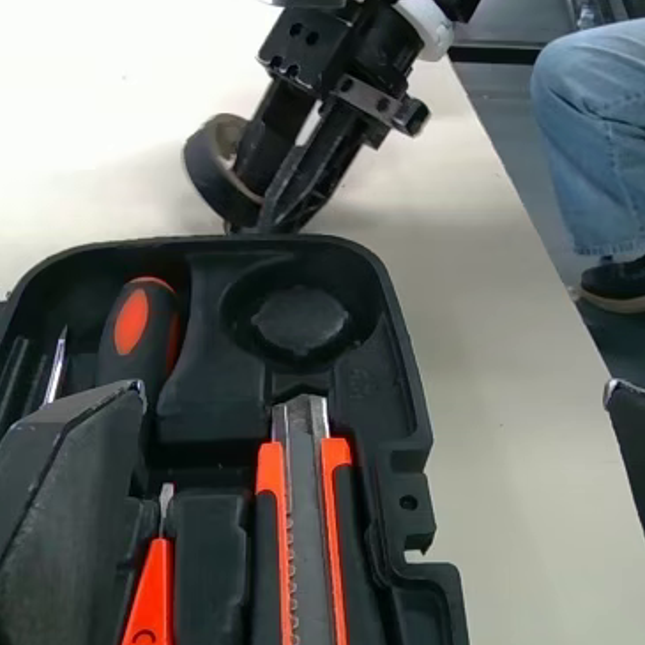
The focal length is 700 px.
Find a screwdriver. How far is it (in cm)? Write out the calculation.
Position in the image: (138, 349)
Opposite edges: (106, 321), (177, 353)
Size in the image = √((177 - 106)² + (353 - 321)²) = 78 px
True size ≈ 2.9 cm
Depth = focal length × true size / size in the image = 700 × 2.9 / 78 = 26.0 cm
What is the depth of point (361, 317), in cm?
25.6
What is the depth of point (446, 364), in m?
0.266
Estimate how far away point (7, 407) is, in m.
0.226
